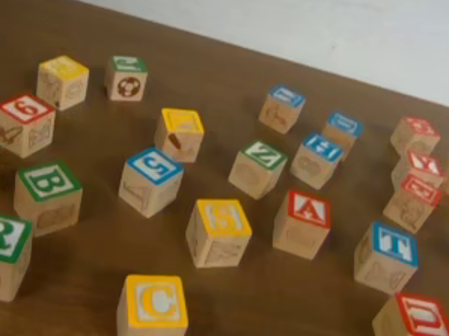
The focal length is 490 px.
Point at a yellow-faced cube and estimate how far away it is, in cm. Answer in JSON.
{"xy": [65, 74], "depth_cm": 39.8}
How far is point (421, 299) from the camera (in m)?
0.293
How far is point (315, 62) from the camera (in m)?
0.616
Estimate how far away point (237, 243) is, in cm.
30.2
